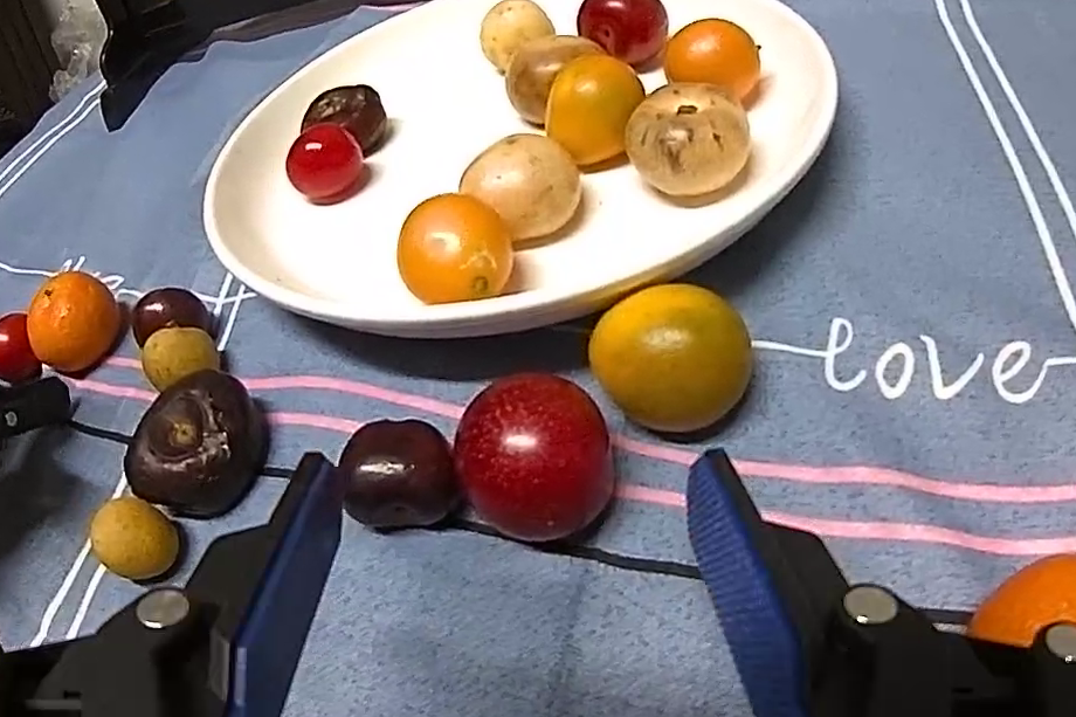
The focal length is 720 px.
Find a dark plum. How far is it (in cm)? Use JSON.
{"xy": [400, 475], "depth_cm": 17.3}
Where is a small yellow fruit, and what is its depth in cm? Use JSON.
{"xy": [133, 539], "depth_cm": 17.9}
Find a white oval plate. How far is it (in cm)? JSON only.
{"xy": [786, 71], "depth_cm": 26.5}
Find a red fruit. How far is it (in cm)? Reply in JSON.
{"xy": [535, 471], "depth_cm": 15.4}
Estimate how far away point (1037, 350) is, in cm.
15.9
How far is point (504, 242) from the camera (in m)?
0.209
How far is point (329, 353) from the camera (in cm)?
23.4
